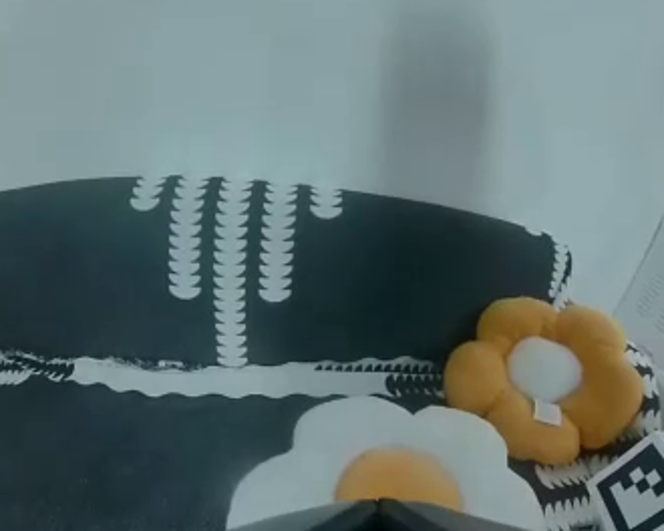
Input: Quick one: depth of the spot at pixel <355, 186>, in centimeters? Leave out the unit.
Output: 51.5
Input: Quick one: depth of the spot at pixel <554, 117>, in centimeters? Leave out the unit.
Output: 47.9
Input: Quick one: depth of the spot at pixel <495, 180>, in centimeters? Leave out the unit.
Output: 52.3
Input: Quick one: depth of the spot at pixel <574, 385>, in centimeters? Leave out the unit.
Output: 35.2
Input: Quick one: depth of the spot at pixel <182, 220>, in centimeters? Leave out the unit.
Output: 43.8
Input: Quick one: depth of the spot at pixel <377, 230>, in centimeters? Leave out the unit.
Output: 47.4
